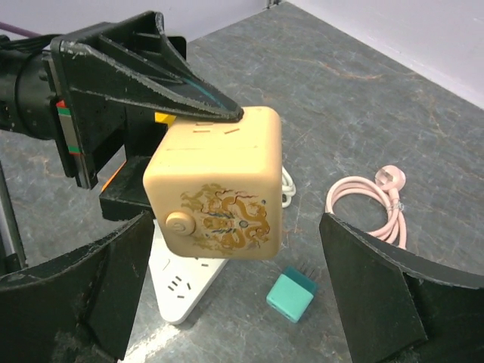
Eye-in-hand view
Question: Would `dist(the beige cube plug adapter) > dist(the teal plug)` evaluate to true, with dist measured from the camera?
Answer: no

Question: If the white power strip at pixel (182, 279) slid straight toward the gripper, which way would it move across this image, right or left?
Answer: right

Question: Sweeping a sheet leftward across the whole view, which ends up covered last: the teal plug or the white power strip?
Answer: the white power strip

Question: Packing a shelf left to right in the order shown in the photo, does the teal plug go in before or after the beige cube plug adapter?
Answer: after

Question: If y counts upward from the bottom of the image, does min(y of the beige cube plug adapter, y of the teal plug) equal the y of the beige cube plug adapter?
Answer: no

